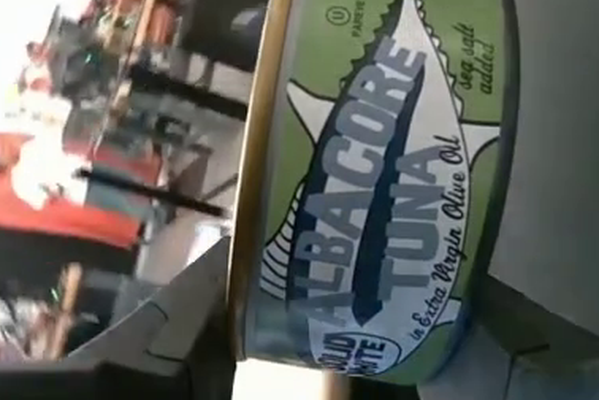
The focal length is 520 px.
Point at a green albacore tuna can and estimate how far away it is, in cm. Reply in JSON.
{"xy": [374, 173], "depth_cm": 7.1}
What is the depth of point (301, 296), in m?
0.074
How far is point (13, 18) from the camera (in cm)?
369.1
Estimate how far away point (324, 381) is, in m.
0.259
